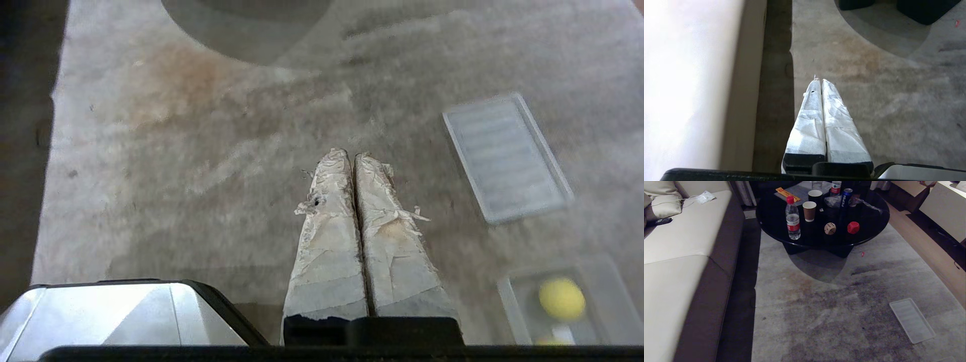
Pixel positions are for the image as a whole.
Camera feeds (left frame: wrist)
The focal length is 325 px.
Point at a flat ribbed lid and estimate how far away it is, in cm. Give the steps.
Position in the image: (506, 156)
Edge pixels: (483, 100), (532, 213)
Apparent size = √((532 − 483)² + (213 − 100)²) = 123 px
Real size ≈ 27.1 cm
Depth = focal length × real size ÷ apparent size = 325 × 27.1 ÷ 123 = 71.6 cm
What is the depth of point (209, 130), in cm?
79.0
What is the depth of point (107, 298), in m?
0.392
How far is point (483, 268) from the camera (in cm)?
62.3
